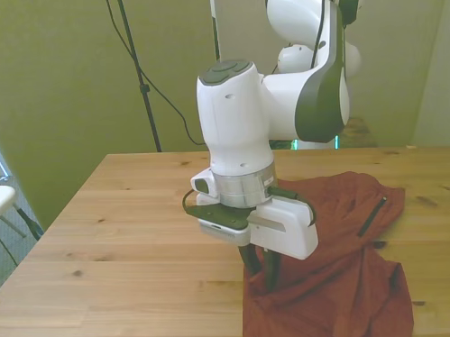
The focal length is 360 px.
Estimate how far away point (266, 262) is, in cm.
53.5
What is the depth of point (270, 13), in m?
0.612
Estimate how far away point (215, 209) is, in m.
0.549
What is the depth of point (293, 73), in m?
0.495
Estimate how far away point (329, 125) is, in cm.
46.7
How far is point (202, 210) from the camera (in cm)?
56.6
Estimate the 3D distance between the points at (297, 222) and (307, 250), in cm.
4.8
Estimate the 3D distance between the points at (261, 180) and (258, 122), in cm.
7.6
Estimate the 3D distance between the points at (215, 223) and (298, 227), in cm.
16.3
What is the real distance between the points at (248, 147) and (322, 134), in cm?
10.5
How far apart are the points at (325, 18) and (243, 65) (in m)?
0.198
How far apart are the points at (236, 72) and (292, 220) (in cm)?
19.2
